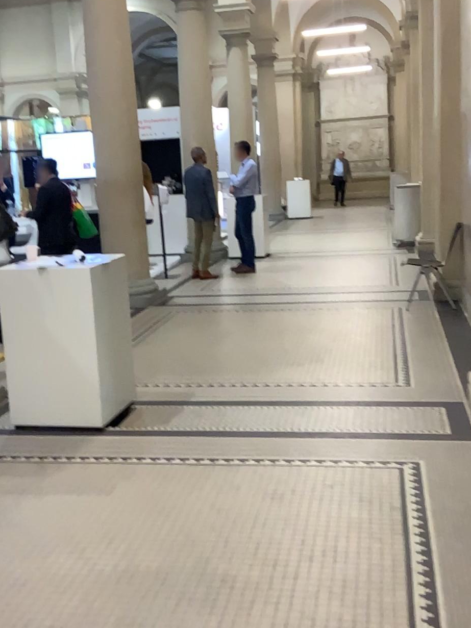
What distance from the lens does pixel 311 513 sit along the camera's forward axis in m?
3.58

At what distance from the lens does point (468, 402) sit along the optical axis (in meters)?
4.81

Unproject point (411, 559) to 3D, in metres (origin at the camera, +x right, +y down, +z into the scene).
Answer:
(0.67, 0.93, 3.13)

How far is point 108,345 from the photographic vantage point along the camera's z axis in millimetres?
4983

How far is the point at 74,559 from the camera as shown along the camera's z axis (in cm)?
327

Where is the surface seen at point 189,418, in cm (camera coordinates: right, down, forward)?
(-28, 63, 496)

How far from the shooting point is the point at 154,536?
3.44m

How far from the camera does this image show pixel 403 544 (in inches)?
128

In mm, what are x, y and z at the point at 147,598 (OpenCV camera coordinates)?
(-320, 1023, 2948)

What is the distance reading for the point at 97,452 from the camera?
14.9 feet

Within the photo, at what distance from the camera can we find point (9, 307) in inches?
192

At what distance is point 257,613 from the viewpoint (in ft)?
9.22
